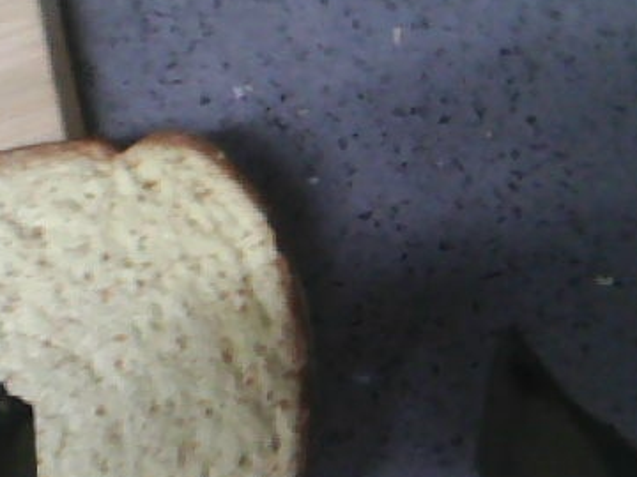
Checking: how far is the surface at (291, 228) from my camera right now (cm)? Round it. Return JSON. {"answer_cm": 22}
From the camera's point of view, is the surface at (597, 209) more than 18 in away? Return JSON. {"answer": false}
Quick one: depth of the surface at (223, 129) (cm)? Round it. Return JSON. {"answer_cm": 23}
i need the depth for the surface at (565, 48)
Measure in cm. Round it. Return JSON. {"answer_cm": 22}
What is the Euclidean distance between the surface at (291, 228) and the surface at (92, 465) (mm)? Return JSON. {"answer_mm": 75}
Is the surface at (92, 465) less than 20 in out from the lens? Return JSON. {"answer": true}
